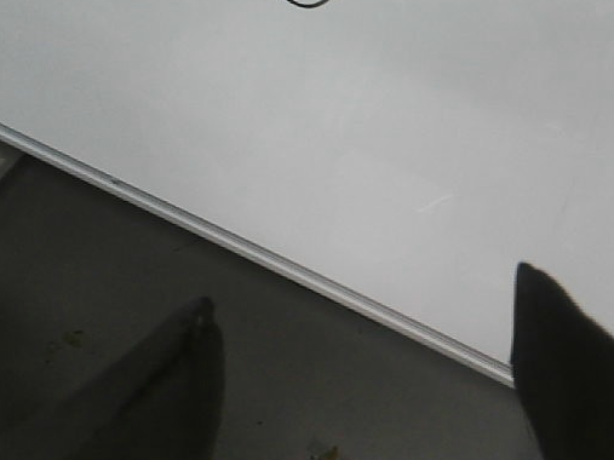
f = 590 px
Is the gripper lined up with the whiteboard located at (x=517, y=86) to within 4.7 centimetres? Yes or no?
No.
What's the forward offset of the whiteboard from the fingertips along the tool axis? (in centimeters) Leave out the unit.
27.3
